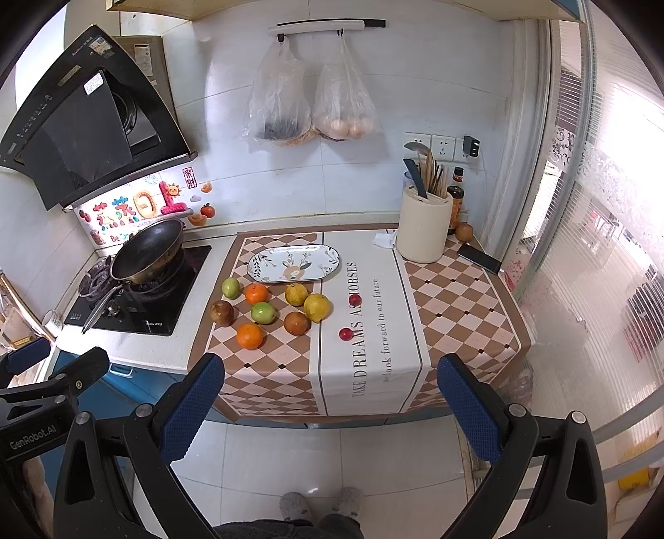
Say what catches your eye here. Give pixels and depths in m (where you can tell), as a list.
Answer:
- brown fruit (464, 231): 0.791 m
- cream utensil holder (424, 230): 0.672 m
- empty oval floral plate (294, 263): 0.774 m
- phone (479, 258): 0.741 m
- sauce bottle (455, 203)

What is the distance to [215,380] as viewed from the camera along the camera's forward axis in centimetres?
9.9

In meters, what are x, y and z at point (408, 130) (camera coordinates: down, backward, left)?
(-0.469, -0.672, -0.242)

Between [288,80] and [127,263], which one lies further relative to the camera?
[127,263]

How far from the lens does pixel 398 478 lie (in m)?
0.89

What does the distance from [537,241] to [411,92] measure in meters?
0.61

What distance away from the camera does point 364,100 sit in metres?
0.54

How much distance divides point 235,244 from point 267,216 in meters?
0.15

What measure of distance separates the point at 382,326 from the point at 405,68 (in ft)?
2.39

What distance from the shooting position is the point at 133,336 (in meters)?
0.60

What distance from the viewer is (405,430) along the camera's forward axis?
1.06 metres

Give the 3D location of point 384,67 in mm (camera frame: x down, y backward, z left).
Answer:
(-606, -526, -152)

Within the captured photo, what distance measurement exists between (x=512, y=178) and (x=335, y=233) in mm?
643

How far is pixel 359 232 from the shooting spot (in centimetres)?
88.0

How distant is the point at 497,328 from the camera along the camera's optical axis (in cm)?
56.0

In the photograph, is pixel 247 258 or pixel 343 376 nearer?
pixel 343 376

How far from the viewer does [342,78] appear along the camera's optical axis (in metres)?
0.51
